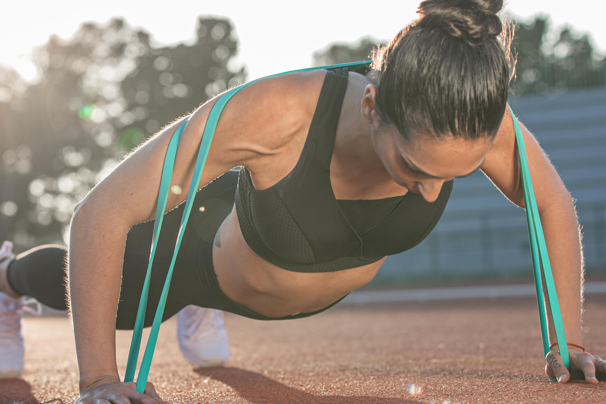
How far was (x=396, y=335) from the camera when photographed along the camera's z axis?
5317 millimetres

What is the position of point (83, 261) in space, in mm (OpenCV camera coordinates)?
(-581, 158, 1955)

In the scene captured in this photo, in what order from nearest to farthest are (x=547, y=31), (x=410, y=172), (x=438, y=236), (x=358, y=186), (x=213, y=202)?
(x=410, y=172)
(x=358, y=186)
(x=213, y=202)
(x=438, y=236)
(x=547, y=31)

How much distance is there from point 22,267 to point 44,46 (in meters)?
30.5

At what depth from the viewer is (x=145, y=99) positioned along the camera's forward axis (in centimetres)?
3194

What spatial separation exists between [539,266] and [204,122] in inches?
44.9

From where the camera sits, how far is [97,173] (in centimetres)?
3025

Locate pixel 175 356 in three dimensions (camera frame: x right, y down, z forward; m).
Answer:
(-0.74, 0.90, 4.31)

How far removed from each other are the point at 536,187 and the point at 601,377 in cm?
60

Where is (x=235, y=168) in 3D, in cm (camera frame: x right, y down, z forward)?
(-23, -12, 257)

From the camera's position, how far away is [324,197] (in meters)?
2.07

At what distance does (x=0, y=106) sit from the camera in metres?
29.8

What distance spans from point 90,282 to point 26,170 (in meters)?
29.6

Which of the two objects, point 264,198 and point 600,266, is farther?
point 600,266

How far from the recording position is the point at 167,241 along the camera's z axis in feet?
8.15

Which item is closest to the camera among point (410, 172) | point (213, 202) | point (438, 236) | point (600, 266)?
point (410, 172)

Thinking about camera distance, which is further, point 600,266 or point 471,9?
point 600,266

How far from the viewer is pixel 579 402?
6.41 feet

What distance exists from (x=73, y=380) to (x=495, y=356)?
1922 millimetres

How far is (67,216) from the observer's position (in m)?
29.7

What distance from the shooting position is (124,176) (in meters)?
1.98

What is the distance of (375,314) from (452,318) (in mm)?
1406
